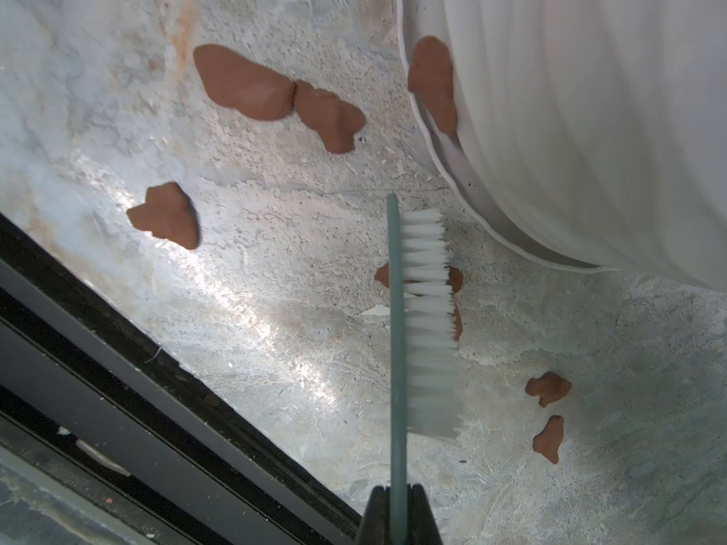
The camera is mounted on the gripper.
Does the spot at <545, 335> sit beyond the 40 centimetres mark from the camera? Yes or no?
No.
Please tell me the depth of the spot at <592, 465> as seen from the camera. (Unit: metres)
0.239
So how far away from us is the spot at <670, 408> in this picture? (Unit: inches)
9.3
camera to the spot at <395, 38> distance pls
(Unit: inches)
5.0
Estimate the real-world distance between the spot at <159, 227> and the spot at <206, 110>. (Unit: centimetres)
4.9
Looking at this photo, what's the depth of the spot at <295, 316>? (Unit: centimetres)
15.7
